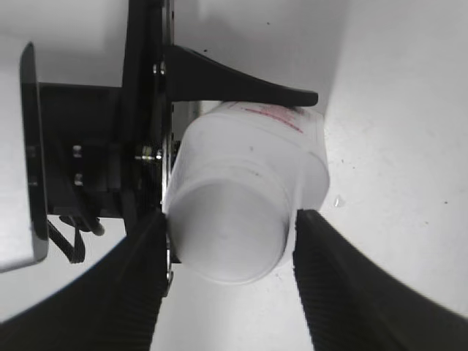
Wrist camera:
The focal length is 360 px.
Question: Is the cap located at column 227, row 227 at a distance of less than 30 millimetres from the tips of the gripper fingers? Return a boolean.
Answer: True

